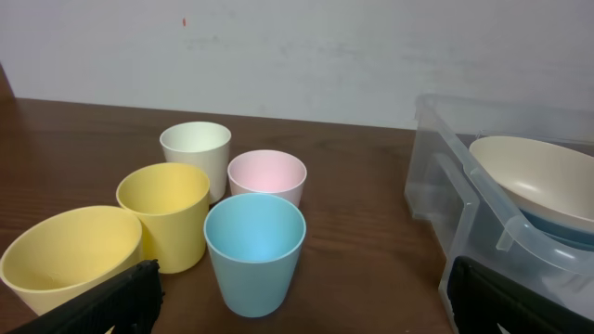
How far must the fingertips go to be at the container at (444,168), in millimeters?

Roughly 239 millimeters

Give the horizontal offset in the image from the fingertips to the yellow cup at (161,193). In millimeters, please.

135 millimeters left

Which is the closer one to the gripper tips, the pink cup at (264,171) or the blue cup at (254,224)?

The blue cup

